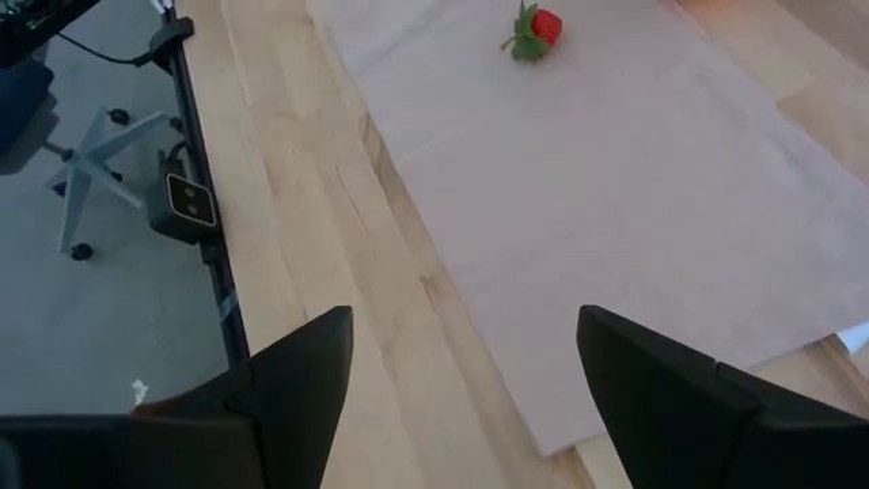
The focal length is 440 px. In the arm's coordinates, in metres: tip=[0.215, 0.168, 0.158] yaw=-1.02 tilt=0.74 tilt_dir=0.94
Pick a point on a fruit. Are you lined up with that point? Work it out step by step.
Fruit: at (535, 26)
Spot straight below the gripper: (546, 363)
Gap right in the picture ≈ 0.014 m (as if seen from straight overhead; perspective puts the point's pixel left of the landing spot)
Gap up in the picture ≈ 0.232 m
Picture right, in the arm's axes = (cos(yaw), sin(yaw)) = (cos(-1.02), sin(-1.02)) = (0.523, -0.852)
Picture up, in the arm's axes = (-sin(yaw), cos(yaw)) = (0.852, 0.523)
Move = gap right * picture right + gap up * picture up = 0.014 * (0.523, -0.852) + 0.232 * (0.852, 0.523) = (0.205, 0.109) m
Target = tip + move = (0.215, 0.168) + (0.205, 0.109) = (0.420, 0.277) m
Length of the move = sqrt(0.205^2 + 0.109^2) = 0.232 m
Lined up (within 0.02 m)? 0.232 >= 0.02, so no
